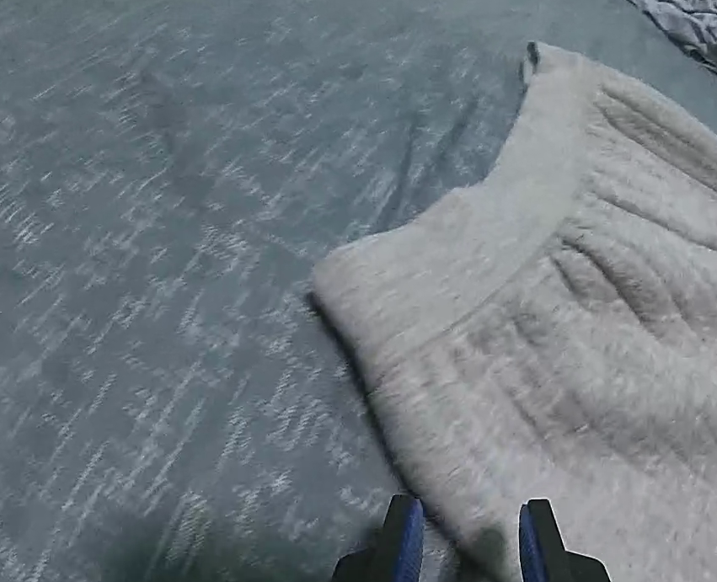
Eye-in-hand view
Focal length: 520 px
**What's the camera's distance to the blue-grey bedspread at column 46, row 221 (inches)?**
About 6.4 in

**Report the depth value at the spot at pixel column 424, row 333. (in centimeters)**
About 16.6 cm

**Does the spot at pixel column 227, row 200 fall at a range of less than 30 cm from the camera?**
Yep

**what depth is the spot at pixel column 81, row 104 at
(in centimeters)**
About 19.8 cm

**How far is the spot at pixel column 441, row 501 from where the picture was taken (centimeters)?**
About 13.9 cm

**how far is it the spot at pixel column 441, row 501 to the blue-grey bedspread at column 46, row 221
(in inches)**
About 6.5 in

